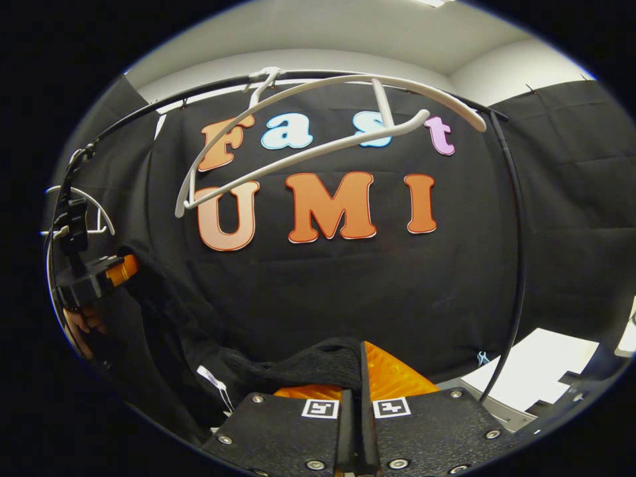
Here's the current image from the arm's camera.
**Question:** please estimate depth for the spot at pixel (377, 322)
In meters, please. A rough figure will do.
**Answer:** 0.84 meters.

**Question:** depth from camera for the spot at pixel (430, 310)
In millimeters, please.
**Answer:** 841 millimeters.

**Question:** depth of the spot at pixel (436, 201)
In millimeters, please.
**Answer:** 874 millimeters.

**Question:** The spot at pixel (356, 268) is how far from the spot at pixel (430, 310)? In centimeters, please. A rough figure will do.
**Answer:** 45 centimeters.

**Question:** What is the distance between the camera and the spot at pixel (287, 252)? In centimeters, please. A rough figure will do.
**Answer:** 83 centimeters.

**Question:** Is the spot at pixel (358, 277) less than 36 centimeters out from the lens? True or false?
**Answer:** False.

